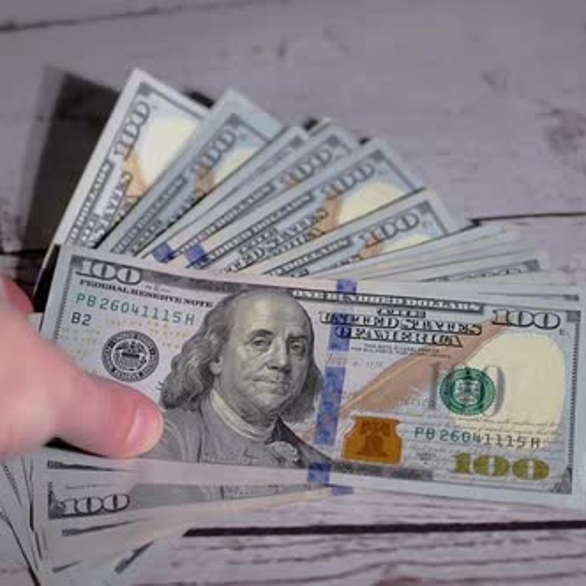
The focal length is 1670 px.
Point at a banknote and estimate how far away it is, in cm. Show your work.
Position in the image: (341, 375)
Endpoints: (45, 322), (579, 428)
Size in pixels = √((579 - 45)² + (428 - 322)²) = 544 px
True size ≈ 15.4 cm
Distance from the camera = focal length · true size / size in pixels = 1670 · 15.4 / 544 = 47.3 cm
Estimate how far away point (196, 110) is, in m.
0.510
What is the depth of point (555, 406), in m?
0.467
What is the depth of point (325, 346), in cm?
47.4
